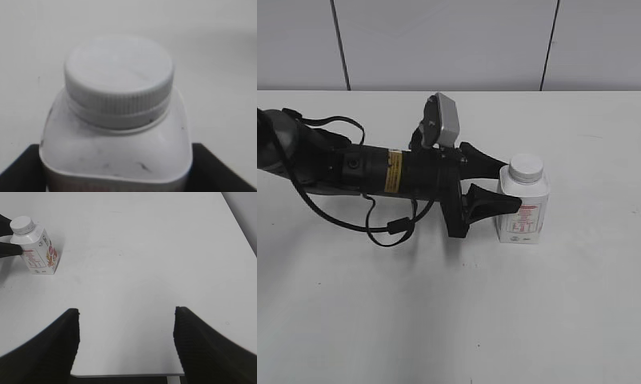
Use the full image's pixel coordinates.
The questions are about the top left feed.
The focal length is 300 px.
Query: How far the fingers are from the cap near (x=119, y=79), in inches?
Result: About 1.6 in.
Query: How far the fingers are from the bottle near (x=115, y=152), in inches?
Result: About 1.0 in.
